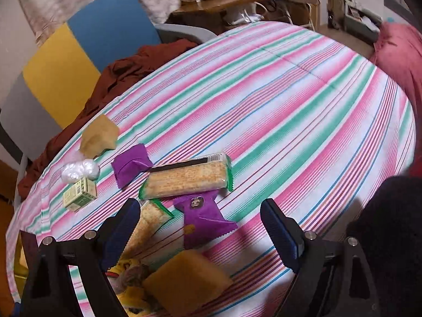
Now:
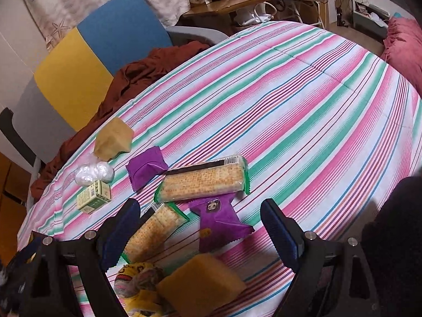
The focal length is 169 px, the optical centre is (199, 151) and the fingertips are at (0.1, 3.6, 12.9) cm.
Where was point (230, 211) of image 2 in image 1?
[213, 207]
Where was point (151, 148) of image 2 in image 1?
[136, 145]
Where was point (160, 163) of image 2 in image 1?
[144, 160]
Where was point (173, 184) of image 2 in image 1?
[157, 181]
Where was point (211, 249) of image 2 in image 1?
[196, 245]
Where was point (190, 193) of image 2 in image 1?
[174, 190]
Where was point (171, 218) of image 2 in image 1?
[156, 215]
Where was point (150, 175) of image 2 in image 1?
[135, 173]
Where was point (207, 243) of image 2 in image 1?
[192, 240]
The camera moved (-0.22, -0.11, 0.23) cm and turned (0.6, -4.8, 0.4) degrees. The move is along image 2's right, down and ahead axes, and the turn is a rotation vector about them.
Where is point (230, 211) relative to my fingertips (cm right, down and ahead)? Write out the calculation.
Match in image 1: (213, 207)
Lens distortion: small
Corrected for the turn = (213, 207) rotated by (-0.6, 4.8, -0.4) degrees = (228, 209)
Disparity in x = 228 - 230 = -2 px, too small to triangulate
Depth by eye ≈ 15.6 cm
Right of the camera ≈ 3.0 cm
Down from the camera ≈ 5.8 cm
Offset = (right, down, depth) - fingertips = (3.0, 5.8, 15.6) - (0.1, 3.6, 12.9) = (2.9, 2.2, 2.7) cm
If I closed now, would that point be between the fingertips? no
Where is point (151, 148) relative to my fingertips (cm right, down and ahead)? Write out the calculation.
Match in image 1: (136, 145)
Lens distortion: small
Corrected for the turn = (136, 145) rotated by (-0.6, 4.8, -0.4) degrees = (152, 147)
Disparity in x = 152 - 151 = 1 px, too small to triangulate
Depth by eye ≈ 25.9 cm
Right of the camera ≈ -7.6 cm
Down from the camera ≈ -0.5 cm
Offset = (right, down, depth) - fingertips = (-7.6, -0.5, 25.9) - (0.1, 3.6, 12.9) = (-7.7, -4.1, 13.0) cm
If I closed now, would that point be between the fingertips? no
